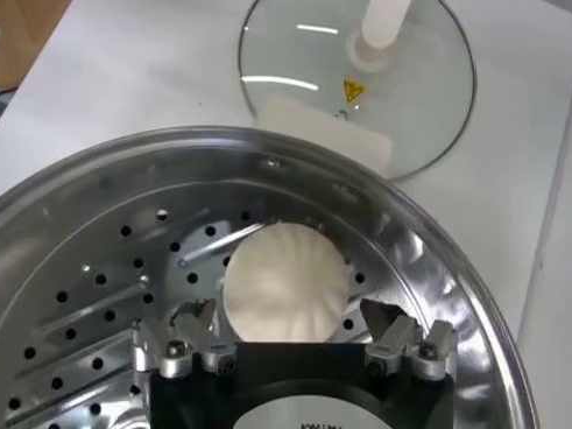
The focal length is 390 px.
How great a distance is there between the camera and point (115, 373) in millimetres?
220

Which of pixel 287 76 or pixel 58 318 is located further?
pixel 287 76

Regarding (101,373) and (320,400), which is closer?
(320,400)

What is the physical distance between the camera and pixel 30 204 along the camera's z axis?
0.172m

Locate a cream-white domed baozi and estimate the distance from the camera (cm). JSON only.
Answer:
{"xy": [284, 283], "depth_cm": 20.8}

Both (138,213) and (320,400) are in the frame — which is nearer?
(320,400)

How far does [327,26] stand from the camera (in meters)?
0.468

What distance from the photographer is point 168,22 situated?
447 mm

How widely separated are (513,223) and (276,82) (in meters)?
0.307

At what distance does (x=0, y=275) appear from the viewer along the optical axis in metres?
0.194

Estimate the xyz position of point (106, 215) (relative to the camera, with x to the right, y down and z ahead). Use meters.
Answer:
(-0.111, 0.000, 0.234)

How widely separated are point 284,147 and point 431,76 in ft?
1.148

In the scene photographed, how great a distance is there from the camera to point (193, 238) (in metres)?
0.244

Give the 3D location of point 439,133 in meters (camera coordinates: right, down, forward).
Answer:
(0.176, -0.093, 0.450)

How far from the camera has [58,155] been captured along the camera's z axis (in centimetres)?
39.4

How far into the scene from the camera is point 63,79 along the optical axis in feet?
1.359

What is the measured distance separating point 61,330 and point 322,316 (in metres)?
0.154

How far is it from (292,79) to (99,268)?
30.9 centimetres
